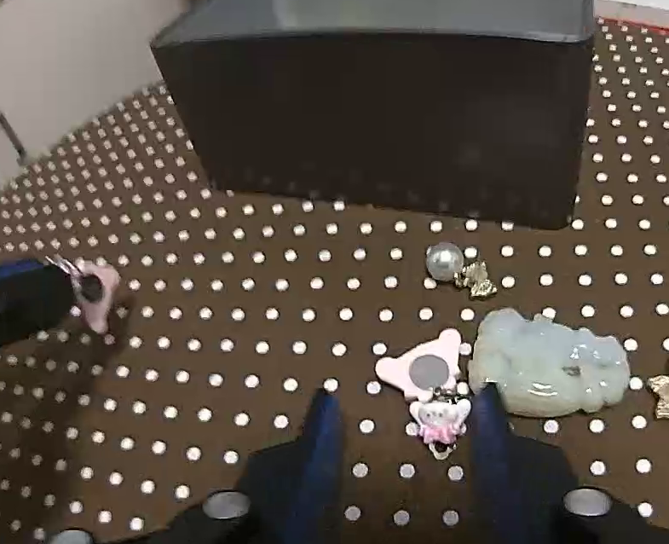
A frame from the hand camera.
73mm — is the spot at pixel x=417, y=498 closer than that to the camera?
no
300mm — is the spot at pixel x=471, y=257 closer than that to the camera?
yes
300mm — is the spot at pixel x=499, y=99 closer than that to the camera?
yes
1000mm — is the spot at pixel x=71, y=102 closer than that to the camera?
yes
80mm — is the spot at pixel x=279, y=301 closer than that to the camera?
no
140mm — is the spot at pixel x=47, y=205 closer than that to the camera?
no
